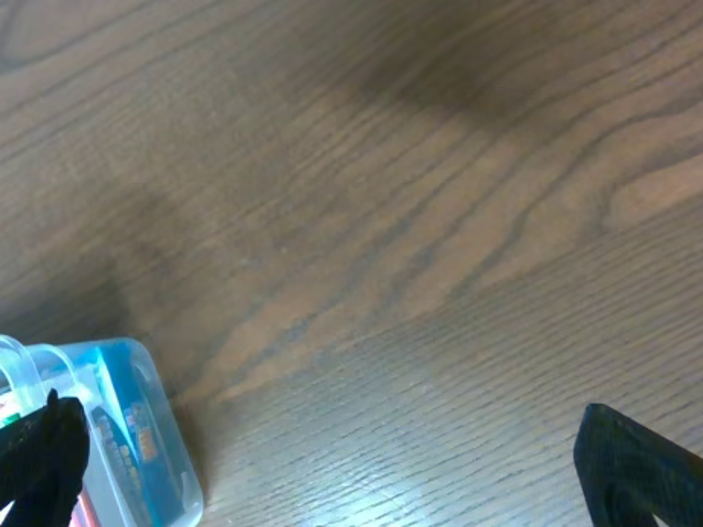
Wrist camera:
[INFO] the point at (43, 288) depth value: 29.5 centimetres
[INFO] the point at (571, 166) camera range: 23.8 centimetres
[INFO] estimated depth of the point at (67, 49): 29.5 centimetres
[INFO] dist the point at (568, 494) to the point at (659, 308): 9.7 centimetres
[INFO] the point at (67, 49) ↔ the point at (542, 456) distance: 35.2 centimetres
